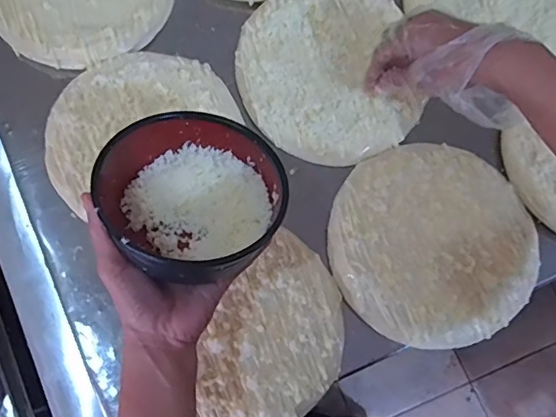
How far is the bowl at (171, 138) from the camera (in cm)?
40.6
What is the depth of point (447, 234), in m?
0.494
